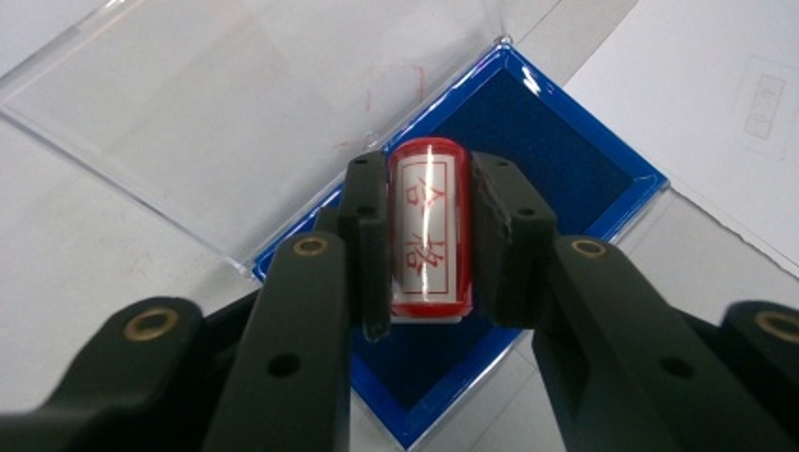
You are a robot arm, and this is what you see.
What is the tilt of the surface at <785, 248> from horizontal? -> 0 degrees
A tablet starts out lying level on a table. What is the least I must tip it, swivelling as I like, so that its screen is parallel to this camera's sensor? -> 13 degrees
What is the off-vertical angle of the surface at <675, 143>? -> 89 degrees
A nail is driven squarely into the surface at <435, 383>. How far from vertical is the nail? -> 2 degrees
